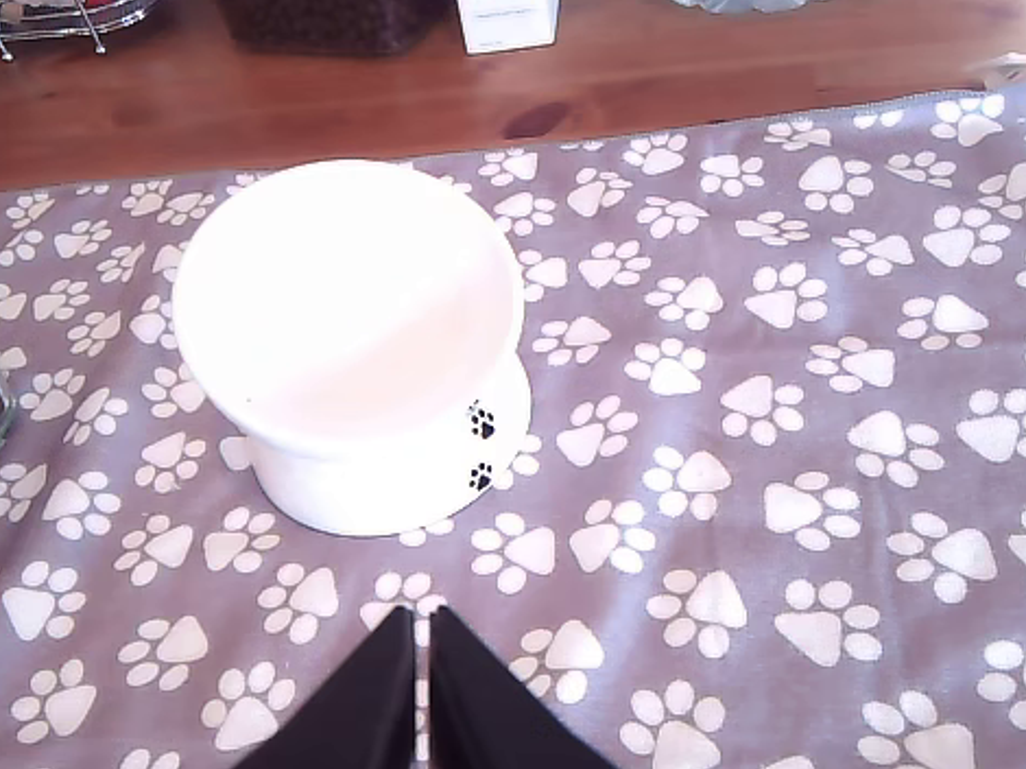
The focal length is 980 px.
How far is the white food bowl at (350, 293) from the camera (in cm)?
38.9
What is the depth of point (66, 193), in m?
0.59
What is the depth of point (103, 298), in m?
0.52
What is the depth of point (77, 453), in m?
0.43
